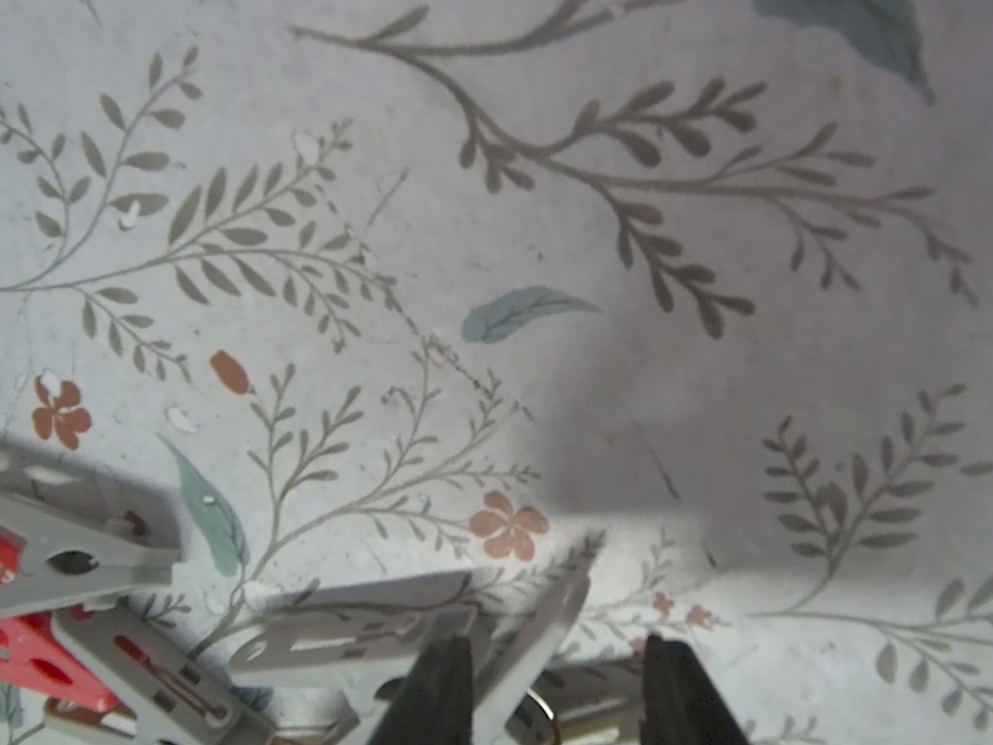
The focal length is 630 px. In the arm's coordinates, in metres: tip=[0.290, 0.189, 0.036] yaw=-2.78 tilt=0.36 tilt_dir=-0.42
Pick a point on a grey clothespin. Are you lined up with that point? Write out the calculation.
Grey clothespin: pixel (528, 660)
Spot straight below the gripper: (589, 591)
Gap right in the picture ≈ -0.010 m
Gap up in the picture ≈ -0.010 m
Picture right, in the arm's axes = (cos(yaw), sin(yaw)) = (cos(-2.78), sin(-2.78)) = (-0.935, -0.354)
Picture up, in the arm's axes = (-sin(yaw), cos(yaw)) = (0.354, -0.935)
Move = gap right × picture right + gap up × picture up = -0.010 × (-0.935, -0.354) + (-0.010) × (0.354, -0.935) = (0.006, 0.013) m
New position = tip + move = (0.290, 0.189) + (0.006, 0.013) = (0.296, 0.202) m
Length of the move = √(0.006² + 0.013²) = 0.014 m
Lined up (within 0.02 m)? 0.014 < 0.02, so yes
